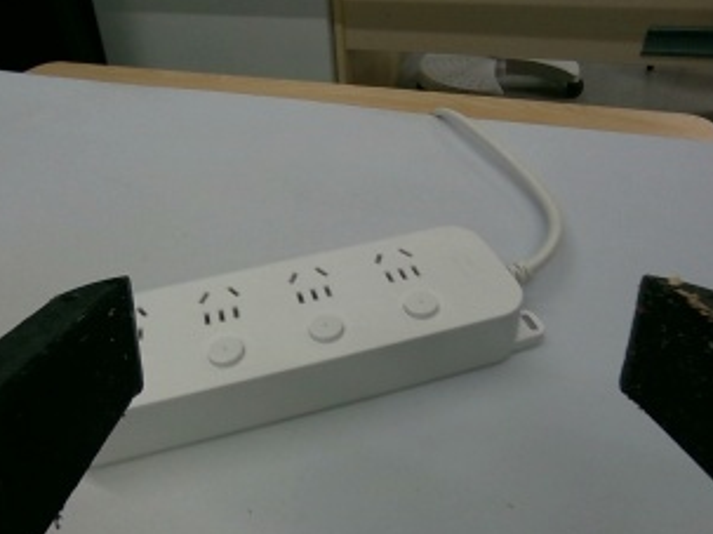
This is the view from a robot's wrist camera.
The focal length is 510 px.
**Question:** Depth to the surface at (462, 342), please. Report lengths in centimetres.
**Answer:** 21.8 cm

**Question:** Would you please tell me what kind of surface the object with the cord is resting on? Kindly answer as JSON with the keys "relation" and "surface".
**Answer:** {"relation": "on", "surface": "pale tabletop with a wooden edge"}

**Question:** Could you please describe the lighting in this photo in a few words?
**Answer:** Rather dim indoor lighting

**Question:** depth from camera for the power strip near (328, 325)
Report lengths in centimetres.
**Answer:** 21.2 cm

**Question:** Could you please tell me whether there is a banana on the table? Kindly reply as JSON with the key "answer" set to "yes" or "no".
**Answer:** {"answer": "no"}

